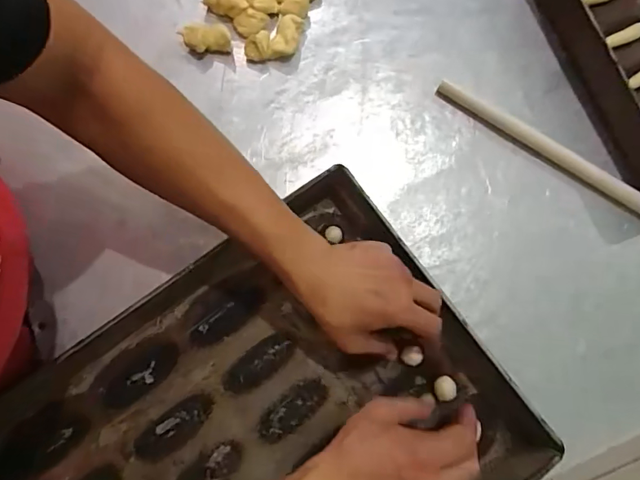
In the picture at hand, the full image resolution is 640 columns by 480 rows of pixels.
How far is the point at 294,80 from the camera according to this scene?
1.818 feet

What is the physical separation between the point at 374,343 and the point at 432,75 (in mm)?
333

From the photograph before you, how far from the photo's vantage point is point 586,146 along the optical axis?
553 millimetres

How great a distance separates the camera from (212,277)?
51.1 cm

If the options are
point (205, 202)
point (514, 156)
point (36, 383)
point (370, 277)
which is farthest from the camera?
point (514, 156)

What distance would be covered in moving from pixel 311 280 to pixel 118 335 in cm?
23.9

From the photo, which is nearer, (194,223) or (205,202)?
(205,202)

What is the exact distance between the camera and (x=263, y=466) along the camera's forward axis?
481 mm

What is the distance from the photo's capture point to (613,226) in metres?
0.530

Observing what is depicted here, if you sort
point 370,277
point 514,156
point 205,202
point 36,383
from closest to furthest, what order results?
1. point 205,202
2. point 370,277
3. point 36,383
4. point 514,156

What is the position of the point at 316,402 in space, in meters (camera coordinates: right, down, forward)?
(-0.003, 0.174, 0.493)

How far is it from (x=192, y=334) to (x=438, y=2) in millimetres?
512

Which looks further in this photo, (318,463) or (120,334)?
(120,334)

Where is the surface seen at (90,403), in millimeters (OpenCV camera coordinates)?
(-242, 172, 485)

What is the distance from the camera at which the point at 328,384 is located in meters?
0.496

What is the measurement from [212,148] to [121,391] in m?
0.299

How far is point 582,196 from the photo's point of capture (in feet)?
1.760

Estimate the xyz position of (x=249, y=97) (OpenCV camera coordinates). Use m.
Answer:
(-0.085, -0.172, 0.543)

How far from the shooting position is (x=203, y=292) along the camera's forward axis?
0.509 metres

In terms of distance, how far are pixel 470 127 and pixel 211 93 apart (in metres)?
0.317

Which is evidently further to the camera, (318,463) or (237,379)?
(237,379)

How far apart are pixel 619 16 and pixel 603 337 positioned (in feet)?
1.355

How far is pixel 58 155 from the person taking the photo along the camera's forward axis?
0.533 meters
